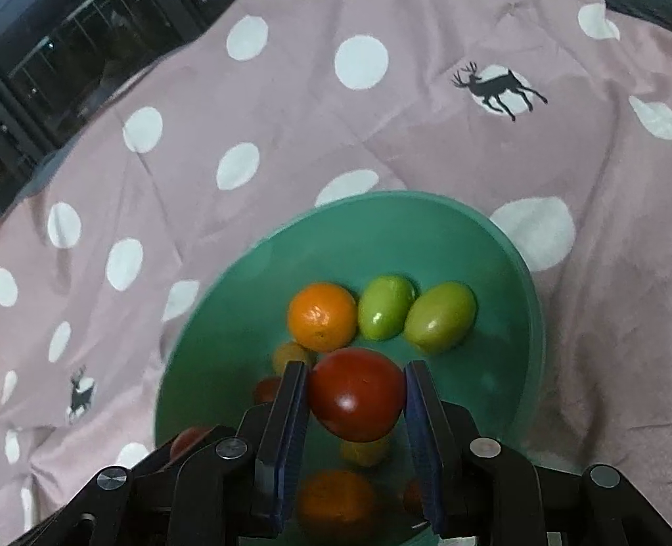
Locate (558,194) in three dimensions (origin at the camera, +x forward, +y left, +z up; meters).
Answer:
(0.265, -0.164, 0.059)

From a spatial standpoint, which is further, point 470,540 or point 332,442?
point 332,442

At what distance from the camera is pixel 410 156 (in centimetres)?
37.2

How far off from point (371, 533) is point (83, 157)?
0.613m

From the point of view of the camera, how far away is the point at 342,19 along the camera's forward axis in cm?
43.1

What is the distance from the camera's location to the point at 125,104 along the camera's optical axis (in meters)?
0.514

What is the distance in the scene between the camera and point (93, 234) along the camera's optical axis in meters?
0.528

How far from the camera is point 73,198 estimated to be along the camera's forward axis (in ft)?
1.709

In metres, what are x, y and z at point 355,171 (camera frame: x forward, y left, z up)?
(0.396, -0.019, 0.102)

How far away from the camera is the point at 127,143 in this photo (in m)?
0.513

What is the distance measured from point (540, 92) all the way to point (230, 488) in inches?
16.57

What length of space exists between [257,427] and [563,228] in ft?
0.786

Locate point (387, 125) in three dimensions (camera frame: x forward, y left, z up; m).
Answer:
(0.419, -0.055, 0.160)

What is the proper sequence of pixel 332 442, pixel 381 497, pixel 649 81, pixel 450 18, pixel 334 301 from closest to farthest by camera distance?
pixel 381 497 → pixel 332 442 → pixel 334 301 → pixel 649 81 → pixel 450 18

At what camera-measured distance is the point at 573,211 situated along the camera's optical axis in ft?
0.806

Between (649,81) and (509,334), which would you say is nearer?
(509,334)

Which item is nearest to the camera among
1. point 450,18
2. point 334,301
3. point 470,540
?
point 470,540

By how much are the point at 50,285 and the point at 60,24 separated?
88.1 cm

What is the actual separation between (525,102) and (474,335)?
264mm

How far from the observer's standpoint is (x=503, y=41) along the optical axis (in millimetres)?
367

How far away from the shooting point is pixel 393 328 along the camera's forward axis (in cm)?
24.4

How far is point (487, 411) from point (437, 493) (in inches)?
5.45

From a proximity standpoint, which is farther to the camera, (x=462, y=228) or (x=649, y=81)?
(x=649, y=81)
